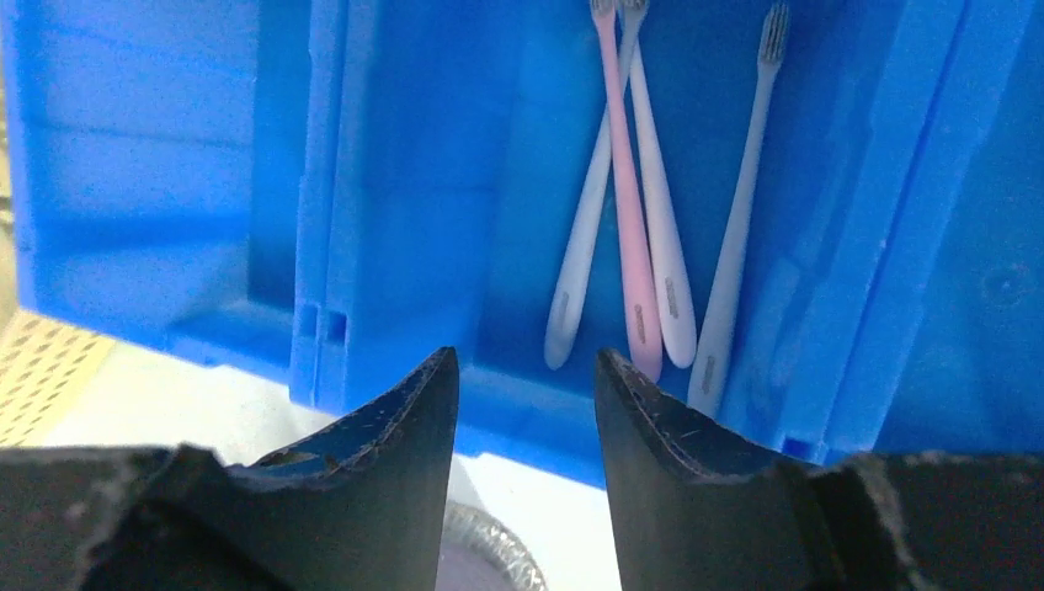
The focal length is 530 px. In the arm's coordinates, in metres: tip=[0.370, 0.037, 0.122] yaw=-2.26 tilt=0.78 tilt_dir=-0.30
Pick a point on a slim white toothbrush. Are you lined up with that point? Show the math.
Slim white toothbrush: at (665, 240)
Where the gripper would land if lowered vertically: (606, 295)
Error right in the picture ≈ 0.027 m
Error up in the picture ≈ 0.027 m
Picture right, in the arm's axes = (cos(yaw), sin(yaw)) = (cos(-2.26), sin(-2.26)) = (-0.636, -0.772)
Picture up, in the arm's axes = (-sin(yaw), cos(yaw)) = (0.772, -0.636)
Move = error right * picture right + error up * picture up = 0.027 * (-0.636, -0.772) + 0.027 * (0.772, -0.636) = (0.004, -0.038) m
Goal = tip + move = (0.370, 0.037) + (0.004, -0.038) = (0.374, -0.001) m
Length of the move = sqrt(0.004^2 + (-0.038)^2) = 0.038 m
Lined up (within 0.02 m)? 0.038 >= 0.02, so no
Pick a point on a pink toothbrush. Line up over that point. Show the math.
Pink toothbrush: at (639, 292)
Where the gripper would land if lowered vertically: (606, 295)
Error right in the picture ≈ 0.016 m
Error up in the picture ≈ 0.004 m
Picture right, in the arm's axes = (cos(yaw), sin(yaw)) = (cos(-2.26), sin(-2.26)) = (-0.636, -0.772)
Picture up, in the arm's axes = (-sin(yaw), cos(yaw)) = (0.772, -0.636)
Move = error right * picture right + error up * picture up = 0.016 * (-0.636, -0.772) + 0.004 * (0.772, -0.636) = (-0.007, -0.015) m
Goal = tip + move = (0.370, 0.037) + (-0.007, -0.015) = (0.363, 0.022) m
Length of the move = sqrt((-0.007)^2 + (-0.015)^2) = 0.017 m
Already lined up (within 0.02 m)? 0.017 < 0.02, so yes
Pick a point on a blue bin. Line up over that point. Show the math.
Blue bin: at (262, 209)
Where the gripper would land if lowered vertically: (606, 295)
Error right in the picture ≈ -0.200 m
Error up in the picture ≈ 0.038 m
Picture right, in the arm's axes = (cos(yaw), sin(yaw)) = (cos(-2.26), sin(-2.26)) = (-0.636, -0.772)
Picture up, in the arm's axes = (-sin(yaw), cos(yaw)) = (0.772, -0.636)
Move = error right * picture right + error up * picture up = -0.200 * (-0.636, -0.772) + 0.038 * (0.772, -0.636) = (0.157, 0.130) m
Goal = tip + move = (0.370, 0.037) + (0.157, 0.130) = (0.527, 0.167) m
Length of the move = sqrt(0.157^2 + 0.130^2) = 0.204 m
Already lined up (within 0.02 m)? 0.204 >= 0.02, so no
